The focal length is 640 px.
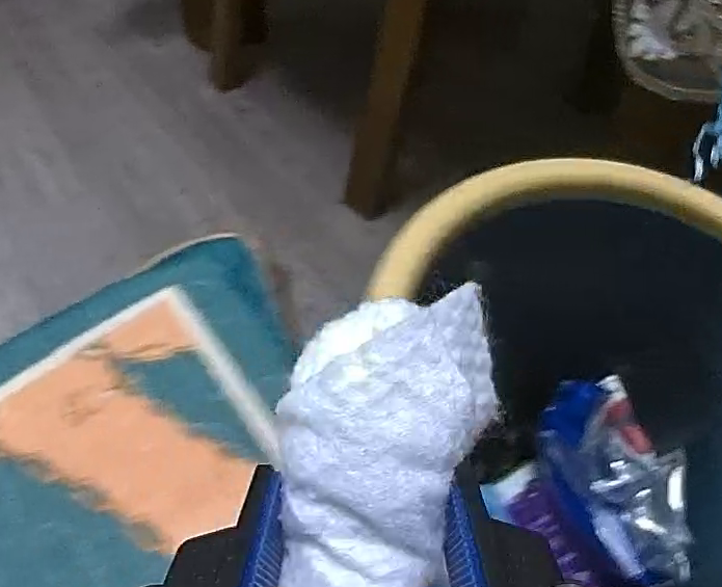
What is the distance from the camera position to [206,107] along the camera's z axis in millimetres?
780

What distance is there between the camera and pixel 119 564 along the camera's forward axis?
0.701 feet

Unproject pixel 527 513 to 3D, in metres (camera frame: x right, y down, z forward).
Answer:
(0.107, 0.141, 0.385)

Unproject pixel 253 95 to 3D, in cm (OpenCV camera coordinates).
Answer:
(-14.0, -26.0, 80.2)

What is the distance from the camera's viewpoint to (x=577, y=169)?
1.050 feet

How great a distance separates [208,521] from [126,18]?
0.963 meters

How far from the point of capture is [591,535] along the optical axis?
362 millimetres

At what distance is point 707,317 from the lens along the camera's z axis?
1.117 ft

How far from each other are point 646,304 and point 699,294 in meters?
0.036

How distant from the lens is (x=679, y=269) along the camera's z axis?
337 millimetres

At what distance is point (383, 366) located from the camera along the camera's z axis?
10.8 centimetres

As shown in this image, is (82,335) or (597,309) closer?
(82,335)

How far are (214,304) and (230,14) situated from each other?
582 mm

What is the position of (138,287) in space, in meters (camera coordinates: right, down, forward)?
(-0.106, -0.004, 0.292)

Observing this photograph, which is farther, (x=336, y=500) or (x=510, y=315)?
(x=510, y=315)

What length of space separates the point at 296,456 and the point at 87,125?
2.546ft

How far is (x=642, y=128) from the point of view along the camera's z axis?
1.263 feet

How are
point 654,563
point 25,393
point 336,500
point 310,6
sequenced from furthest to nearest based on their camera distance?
point 310,6
point 654,563
point 25,393
point 336,500

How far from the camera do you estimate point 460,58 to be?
2.911 feet

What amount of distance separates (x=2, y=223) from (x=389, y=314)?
2.197 ft

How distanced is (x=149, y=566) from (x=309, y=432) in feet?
0.496

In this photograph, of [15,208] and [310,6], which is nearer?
[15,208]

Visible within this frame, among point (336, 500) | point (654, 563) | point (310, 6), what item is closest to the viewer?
point (336, 500)
